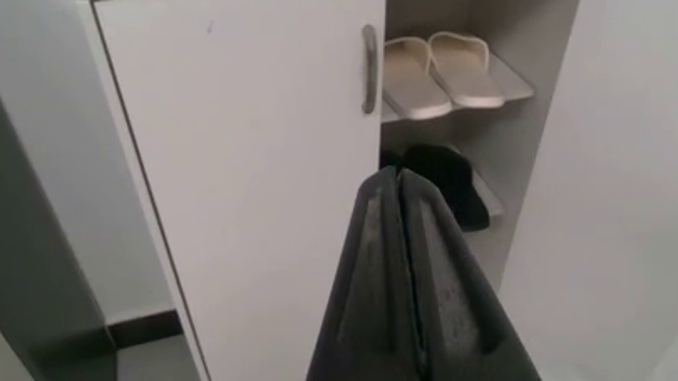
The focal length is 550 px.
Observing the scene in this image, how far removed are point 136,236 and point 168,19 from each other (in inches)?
22.16

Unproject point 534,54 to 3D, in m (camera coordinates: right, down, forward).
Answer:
(0.266, -0.186, 0.751)

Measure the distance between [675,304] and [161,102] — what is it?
27.18 inches

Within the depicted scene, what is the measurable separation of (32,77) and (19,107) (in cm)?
5.3

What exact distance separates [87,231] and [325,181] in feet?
1.604

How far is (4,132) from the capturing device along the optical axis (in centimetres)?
80.4

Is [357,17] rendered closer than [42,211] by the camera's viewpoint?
Yes

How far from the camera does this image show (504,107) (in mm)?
836

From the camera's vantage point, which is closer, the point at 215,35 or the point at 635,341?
the point at 215,35

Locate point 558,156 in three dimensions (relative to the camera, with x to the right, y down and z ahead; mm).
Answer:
(311, -49, 778)

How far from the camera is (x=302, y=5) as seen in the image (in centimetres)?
56.4

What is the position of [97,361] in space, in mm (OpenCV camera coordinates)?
(-427, 304, 971)

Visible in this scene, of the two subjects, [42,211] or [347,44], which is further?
[42,211]

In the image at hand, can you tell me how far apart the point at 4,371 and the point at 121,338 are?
409 millimetres

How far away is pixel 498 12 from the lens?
805 mm

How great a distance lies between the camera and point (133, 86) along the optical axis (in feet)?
1.873

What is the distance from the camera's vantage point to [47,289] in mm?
832

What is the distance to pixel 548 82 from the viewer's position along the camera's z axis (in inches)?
29.43

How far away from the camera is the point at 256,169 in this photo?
687mm

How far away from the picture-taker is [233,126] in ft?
2.080

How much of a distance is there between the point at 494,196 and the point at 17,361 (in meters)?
0.718
